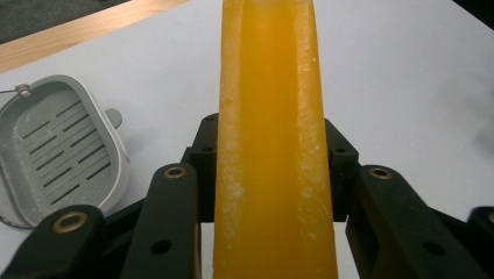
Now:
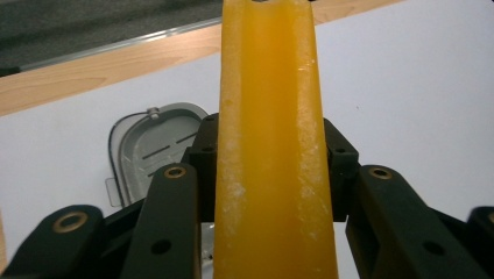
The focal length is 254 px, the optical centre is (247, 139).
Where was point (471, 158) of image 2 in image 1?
[368, 94]
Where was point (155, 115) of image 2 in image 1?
[26, 92]
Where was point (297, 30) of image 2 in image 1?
moved
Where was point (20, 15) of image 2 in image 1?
out of view
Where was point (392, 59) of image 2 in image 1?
hidden
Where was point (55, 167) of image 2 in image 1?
out of view
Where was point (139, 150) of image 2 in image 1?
[18, 131]
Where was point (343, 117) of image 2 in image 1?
hidden
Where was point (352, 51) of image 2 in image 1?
hidden
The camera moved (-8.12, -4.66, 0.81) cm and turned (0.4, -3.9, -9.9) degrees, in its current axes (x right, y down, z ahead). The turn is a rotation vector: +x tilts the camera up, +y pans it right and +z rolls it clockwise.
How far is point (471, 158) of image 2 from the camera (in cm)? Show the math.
Same point in image 1: (368, 94)
Lens distortion: small
Without the rotation = (368, 94) rotated by (-0.4, 3.9, 9.9) degrees = (396, 118)
Disparity in x = 396 - 471 = -75 px
Pixels from centre = 396 - 247 = 149 px
Depth = (focal length × move right - pixels from centre × move ahead) / disparity = (254 × (-8.12) - 149 × 0.81) / (-75) = (-2062.48 - 120.69) / (-75) = -2183.17 / (-75) = 29.1 cm
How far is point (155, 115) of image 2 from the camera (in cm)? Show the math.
Same point in image 1: (26, 92)
Lens distortion: small
Without the rotation = (26, 92) rotated by (-0.4, 3.9, 9.9) degrees = (65, 62)
Disparity in x = 65 - 155 = -90 px
Pixels from centre = 65 - 247 = -182 px
Depth = (focal length × move right - pixels from centre × move ahead) / disparity = (254 × (-8.12) - (-182) × 0.81) / (-90) = (-2062.48 - (-147.42)) / (-90) = -1915.06 / (-90) = 21.3 cm
